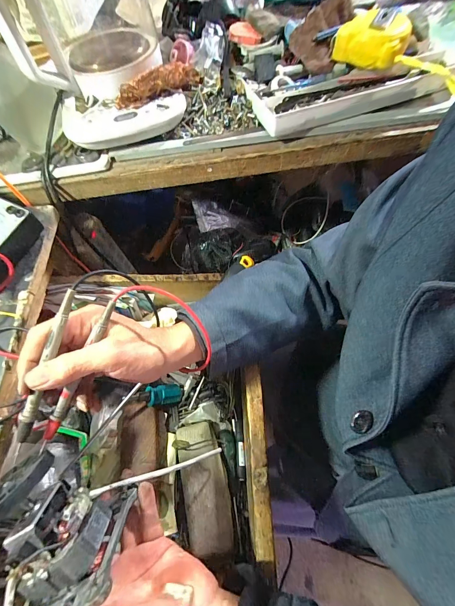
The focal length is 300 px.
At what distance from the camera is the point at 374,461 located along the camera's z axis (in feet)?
0.962

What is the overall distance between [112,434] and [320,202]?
25.04 inches

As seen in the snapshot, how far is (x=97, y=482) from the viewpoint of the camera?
0.385 metres

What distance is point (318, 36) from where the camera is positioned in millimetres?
393

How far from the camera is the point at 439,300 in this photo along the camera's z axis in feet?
0.701

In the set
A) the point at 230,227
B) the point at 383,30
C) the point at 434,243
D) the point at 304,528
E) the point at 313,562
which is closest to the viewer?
the point at 434,243

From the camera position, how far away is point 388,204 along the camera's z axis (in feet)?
0.958

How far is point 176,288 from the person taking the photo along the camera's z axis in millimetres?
462

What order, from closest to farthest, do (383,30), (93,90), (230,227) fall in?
1. (383,30)
2. (93,90)
3. (230,227)

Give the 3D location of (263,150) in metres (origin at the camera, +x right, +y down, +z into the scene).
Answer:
(0.047, -0.202, 0.393)

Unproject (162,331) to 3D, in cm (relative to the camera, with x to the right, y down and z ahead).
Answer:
(-6.5, 2.9, 29.7)

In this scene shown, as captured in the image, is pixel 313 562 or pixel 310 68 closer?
pixel 310 68

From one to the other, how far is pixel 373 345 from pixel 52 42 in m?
0.505

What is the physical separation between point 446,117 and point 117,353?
0.324 meters

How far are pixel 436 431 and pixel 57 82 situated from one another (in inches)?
22.98

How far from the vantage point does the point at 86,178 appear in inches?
16.10

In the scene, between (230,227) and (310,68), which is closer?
(310,68)

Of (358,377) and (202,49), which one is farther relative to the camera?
(202,49)

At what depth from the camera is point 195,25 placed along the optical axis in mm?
445

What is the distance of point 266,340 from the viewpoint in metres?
0.359

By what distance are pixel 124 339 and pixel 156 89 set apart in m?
0.351

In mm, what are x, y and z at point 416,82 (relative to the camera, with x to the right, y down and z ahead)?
(237, -276, 376)

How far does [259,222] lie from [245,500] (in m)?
0.592
